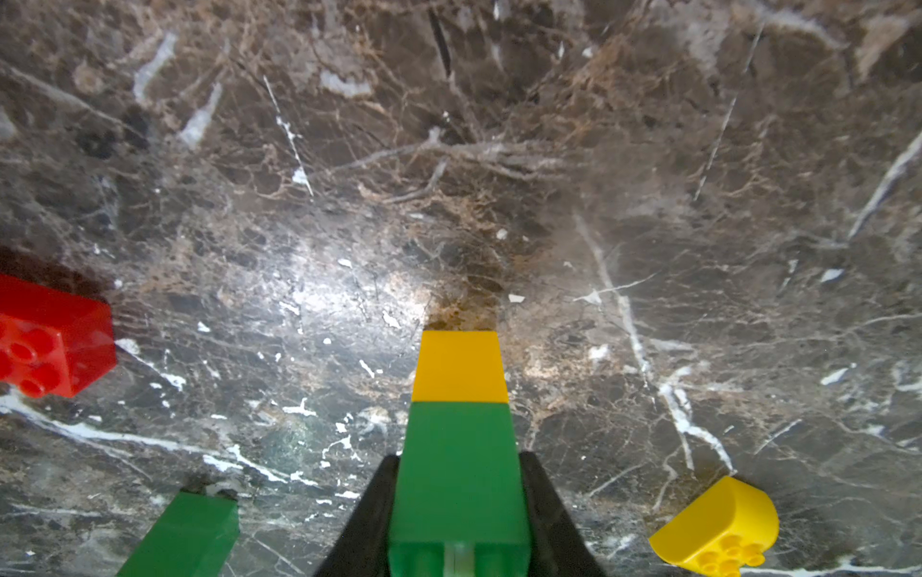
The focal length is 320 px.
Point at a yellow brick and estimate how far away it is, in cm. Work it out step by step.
Position in the image: (459, 366)
Edge pixels: (417, 366), (503, 367)
Size in pixels = √((503 - 417)² + (367 - 366)²) = 86 px
Actual size ≈ 3.1 cm
Depth = focal length · actual size / size in pixels = 320 · 3.1 / 86 = 11.5 cm
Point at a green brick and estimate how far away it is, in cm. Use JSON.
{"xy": [459, 464], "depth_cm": 8.4}
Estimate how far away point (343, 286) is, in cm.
12.9
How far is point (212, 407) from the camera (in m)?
0.156
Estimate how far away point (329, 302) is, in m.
0.132
